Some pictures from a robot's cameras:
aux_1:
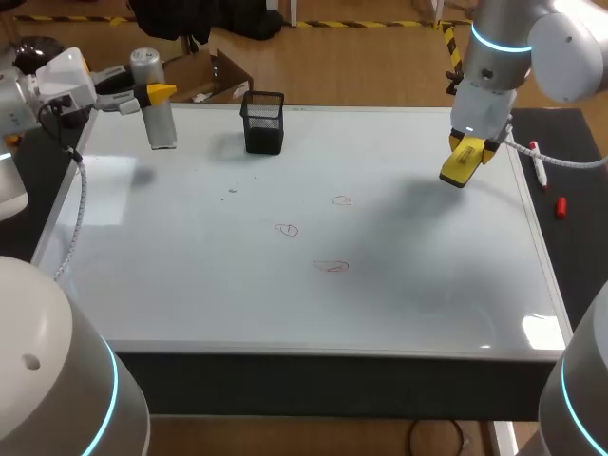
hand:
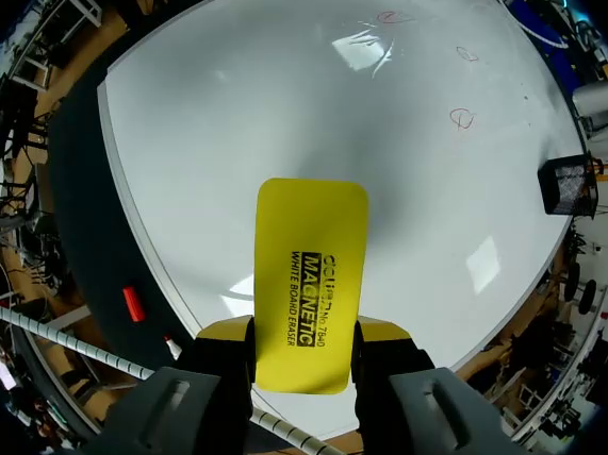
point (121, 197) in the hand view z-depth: 0.17 m
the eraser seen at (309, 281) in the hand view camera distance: 0.09 m
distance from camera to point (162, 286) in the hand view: 0.18 m
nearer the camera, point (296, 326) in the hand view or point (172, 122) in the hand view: point (296, 326) in the hand view
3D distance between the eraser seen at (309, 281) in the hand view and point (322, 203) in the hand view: 0.03 m
